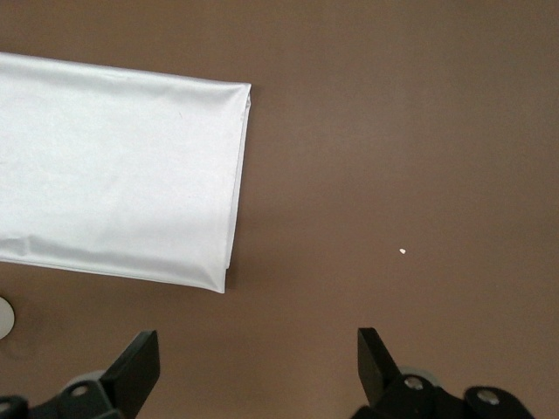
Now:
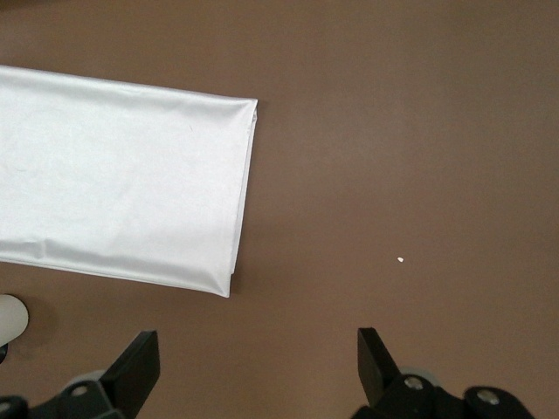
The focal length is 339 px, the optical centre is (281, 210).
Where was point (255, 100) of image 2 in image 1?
[248, 85]
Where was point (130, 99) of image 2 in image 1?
[115, 84]
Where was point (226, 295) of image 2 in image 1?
[221, 291]
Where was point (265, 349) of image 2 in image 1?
[263, 346]
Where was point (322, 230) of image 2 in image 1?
[321, 222]
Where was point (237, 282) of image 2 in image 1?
[232, 277]
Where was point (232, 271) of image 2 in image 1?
[227, 266]
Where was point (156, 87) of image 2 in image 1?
[143, 72]
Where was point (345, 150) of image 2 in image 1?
[344, 137]
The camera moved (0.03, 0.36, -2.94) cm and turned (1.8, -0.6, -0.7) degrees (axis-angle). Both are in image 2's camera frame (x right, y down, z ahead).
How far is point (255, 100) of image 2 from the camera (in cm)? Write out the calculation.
In image 1: (248, 85)
Lens distortion: small
Corrected for the turn = (248, 85) rotated by (-1.8, 0.6, 0.7) degrees = (253, 97)
Shift in y = 97 - 100 = -3 px, too small to triangulate
Estimated depth ≈ 58.6 cm
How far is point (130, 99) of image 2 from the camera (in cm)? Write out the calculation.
In image 1: (115, 84)
Lens distortion: small
Corrected for the turn = (115, 84) rotated by (-1.8, 0.6, 0.7) degrees = (123, 95)
Shift in x = 123 - 130 = -7 px, too small to triangulate
Estimated depth ≈ 59.5 cm
